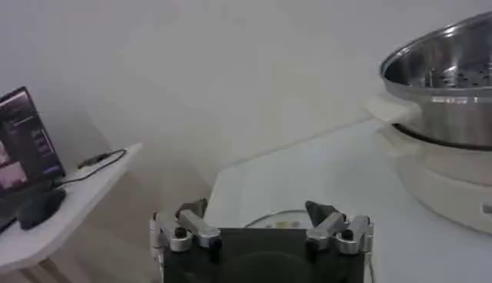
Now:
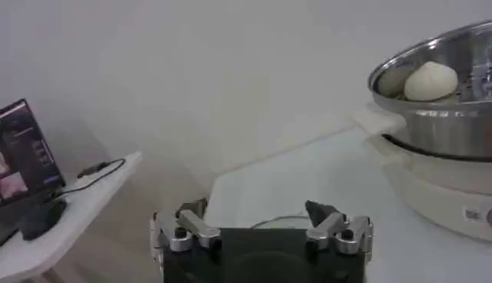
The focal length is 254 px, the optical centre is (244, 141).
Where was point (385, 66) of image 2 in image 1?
[398, 54]
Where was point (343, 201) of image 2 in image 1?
[347, 195]
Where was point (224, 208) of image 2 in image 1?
[226, 201]
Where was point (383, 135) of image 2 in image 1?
[395, 126]
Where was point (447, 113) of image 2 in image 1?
[465, 99]
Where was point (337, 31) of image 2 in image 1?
[345, 21]
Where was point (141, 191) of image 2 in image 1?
[142, 184]
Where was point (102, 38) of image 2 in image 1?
[104, 26]
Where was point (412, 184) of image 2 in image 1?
[424, 178]
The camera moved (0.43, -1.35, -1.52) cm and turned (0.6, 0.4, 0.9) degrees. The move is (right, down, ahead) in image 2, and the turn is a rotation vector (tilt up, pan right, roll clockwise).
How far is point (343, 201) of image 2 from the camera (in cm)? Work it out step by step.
In image 1: (347, 195)
Lens distortion: small
With the camera's turn undone = (347, 195) rotated by (-0.6, -0.4, -0.9) degrees = (346, 196)
Shift in y = 196 - 201 = -5 px, too small to triangulate
Estimated depth ≈ 52.2 cm
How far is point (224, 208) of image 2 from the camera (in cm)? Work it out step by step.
In image 1: (226, 201)
Lens distortion: small
With the camera's turn undone = (226, 201) rotated by (-0.6, -0.4, -0.9) degrees = (225, 204)
Shift in y = 204 - 208 = -4 px, too small to triangulate
Estimated depth ≈ 67.5 cm
